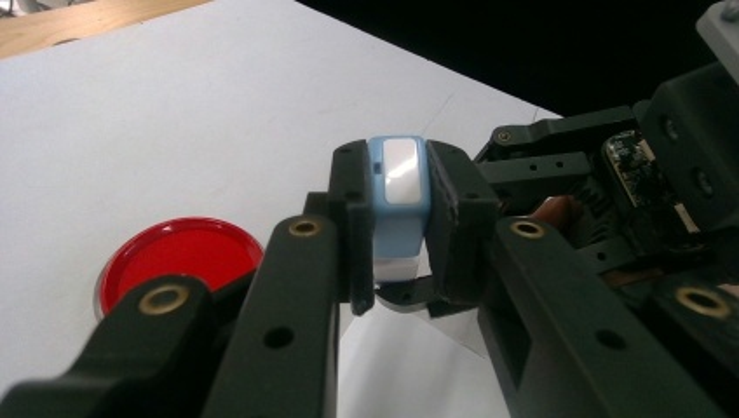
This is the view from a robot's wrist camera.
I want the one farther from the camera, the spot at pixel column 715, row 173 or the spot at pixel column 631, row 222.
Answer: Between the spot at pixel column 715, row 173 and the spot at pixel column 631, row 222, the greater distance from the camera belongs to the spot at pixel column 631, row 222.
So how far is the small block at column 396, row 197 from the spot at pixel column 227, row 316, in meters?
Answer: The Euclidean distance from the small block at column 396, row 197 to the spot at pixel column 227, row 316 measures 0.049 meters.
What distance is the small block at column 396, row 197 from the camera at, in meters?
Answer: The range from the camera to the small block at column 396, row 197 is 0.098 meters.
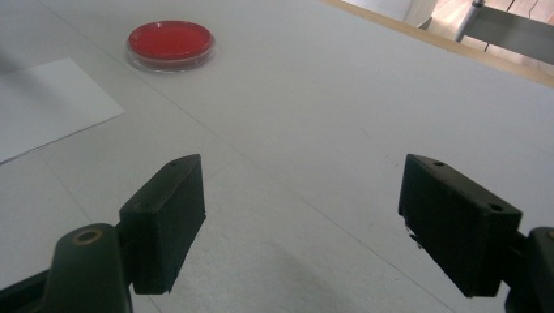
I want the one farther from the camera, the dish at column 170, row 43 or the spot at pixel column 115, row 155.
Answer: Between the dish at column 170, row 43 and the spot at pixel column 115, row 155, the greater distance from the camera belongs to the dish at column 170, row 43.
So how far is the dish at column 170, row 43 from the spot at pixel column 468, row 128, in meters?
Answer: The Euclidean distance from the dish at column 170, row 43 to the spot at pixel column 468, row 128 measures 0.274 meters.
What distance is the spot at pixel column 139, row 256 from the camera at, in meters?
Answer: The range from the camera to the spot at pixel column 139, row 256 is 0.064 meters.
